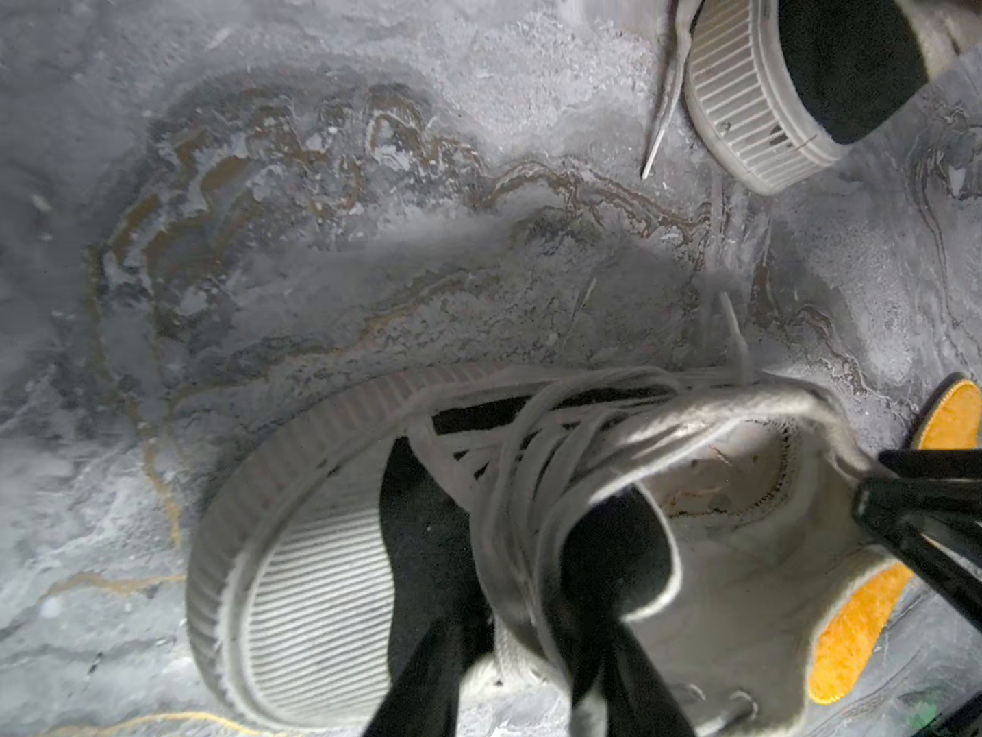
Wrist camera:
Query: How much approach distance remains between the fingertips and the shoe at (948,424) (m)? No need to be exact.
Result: approx. 0.21 meters
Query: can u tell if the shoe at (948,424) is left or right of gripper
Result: right
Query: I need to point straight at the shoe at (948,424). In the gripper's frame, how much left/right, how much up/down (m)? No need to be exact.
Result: right 0.29 meters, down 0.08 meters
